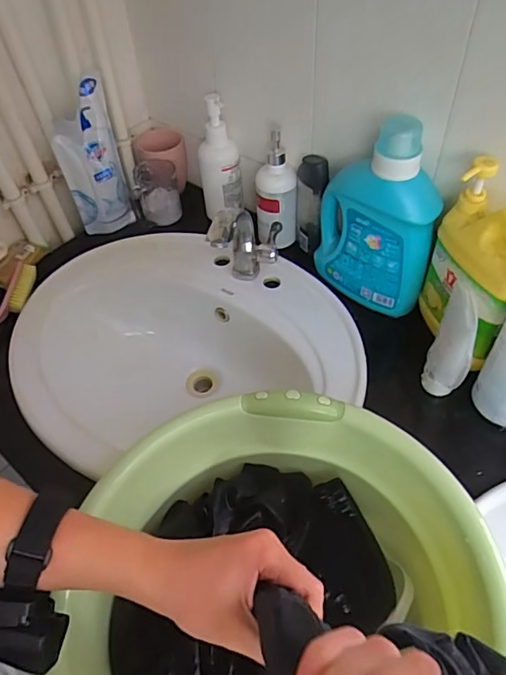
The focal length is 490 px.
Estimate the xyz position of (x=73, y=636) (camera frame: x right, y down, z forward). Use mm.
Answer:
(-149, 249, 409)

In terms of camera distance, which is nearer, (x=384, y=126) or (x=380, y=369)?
(x=384, y=126)

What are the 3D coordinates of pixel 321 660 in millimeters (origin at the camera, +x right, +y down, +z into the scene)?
(27, 128, 194)

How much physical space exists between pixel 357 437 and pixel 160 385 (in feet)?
1.61

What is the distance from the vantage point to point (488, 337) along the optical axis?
605 mm

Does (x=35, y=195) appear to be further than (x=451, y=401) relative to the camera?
Yes

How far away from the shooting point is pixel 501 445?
2.068ft

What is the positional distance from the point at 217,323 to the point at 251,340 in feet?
0.21

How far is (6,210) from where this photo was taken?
0.82m

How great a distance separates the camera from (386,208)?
63.5cm

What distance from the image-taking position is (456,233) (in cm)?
60.8

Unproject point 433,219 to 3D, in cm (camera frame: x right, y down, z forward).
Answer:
(23.8, -15.5, 64.7)

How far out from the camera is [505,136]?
0.56m

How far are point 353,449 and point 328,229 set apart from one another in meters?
0.40

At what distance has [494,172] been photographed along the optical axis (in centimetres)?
56.9

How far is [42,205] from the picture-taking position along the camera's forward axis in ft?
2.85

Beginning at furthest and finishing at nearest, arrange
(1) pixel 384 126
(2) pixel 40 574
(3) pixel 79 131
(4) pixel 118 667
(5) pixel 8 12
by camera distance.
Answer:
(3) pixel 79 131
(5) pixel 8 12
(1) pixel 384 126
(4) pixel 118 667
(2) pixel 40 574

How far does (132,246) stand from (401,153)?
479 millimetres

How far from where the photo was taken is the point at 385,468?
1.570 feet

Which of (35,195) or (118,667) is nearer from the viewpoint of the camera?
(118,667)

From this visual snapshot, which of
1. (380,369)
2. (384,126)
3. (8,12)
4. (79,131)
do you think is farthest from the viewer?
(380,369)

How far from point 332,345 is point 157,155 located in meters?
0.48

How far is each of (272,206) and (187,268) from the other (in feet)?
0.56
